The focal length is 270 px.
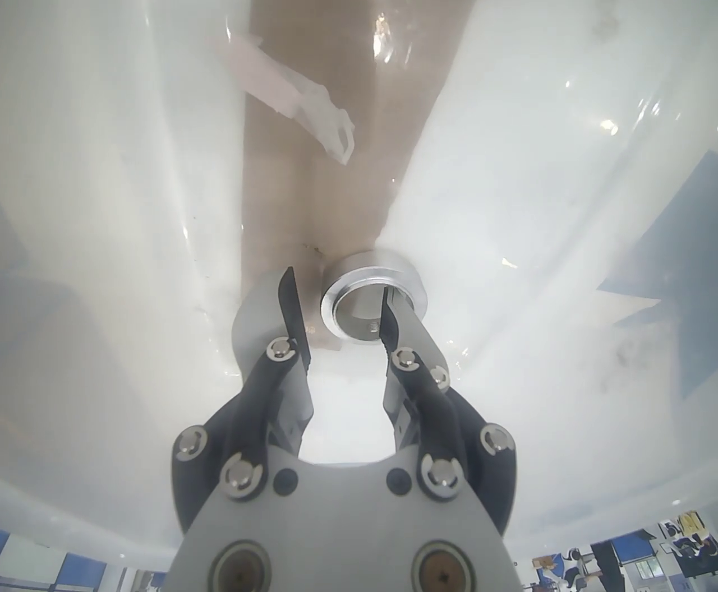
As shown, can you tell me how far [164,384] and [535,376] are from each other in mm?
265

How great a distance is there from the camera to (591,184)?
0.102m

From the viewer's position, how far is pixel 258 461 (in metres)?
0.061

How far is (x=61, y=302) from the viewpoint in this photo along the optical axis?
13.9cm

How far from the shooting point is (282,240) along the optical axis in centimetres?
11.8

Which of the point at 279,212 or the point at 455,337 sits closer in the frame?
the point at 279,212

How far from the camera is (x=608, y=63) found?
76mm

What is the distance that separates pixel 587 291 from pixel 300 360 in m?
0.152

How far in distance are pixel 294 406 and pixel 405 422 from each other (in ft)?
0.117

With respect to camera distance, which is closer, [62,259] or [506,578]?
[506,578]

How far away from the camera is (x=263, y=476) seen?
0.191 ft

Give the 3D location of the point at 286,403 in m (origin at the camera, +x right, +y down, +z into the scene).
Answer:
(-0.019, 0.034, 0.083)

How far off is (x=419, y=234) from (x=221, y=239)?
8.7 cm

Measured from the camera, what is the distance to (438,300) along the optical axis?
0.140m

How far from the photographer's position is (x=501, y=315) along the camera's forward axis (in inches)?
5.81

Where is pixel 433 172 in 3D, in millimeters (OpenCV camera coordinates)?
(33, -46, 100)

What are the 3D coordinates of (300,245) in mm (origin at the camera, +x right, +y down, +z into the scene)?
(-21, -22, 120)

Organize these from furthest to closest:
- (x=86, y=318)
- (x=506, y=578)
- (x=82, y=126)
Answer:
(x=86, y=318) > (x=82, y=126) > (x=506, y=578)

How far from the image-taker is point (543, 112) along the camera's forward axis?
3.43 inches

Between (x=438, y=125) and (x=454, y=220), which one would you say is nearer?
(x=438, y=125)

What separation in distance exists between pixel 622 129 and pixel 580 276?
68 millimetres

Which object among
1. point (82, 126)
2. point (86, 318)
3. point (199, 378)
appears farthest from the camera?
point (199, 378)

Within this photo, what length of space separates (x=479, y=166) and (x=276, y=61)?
3.05 inches
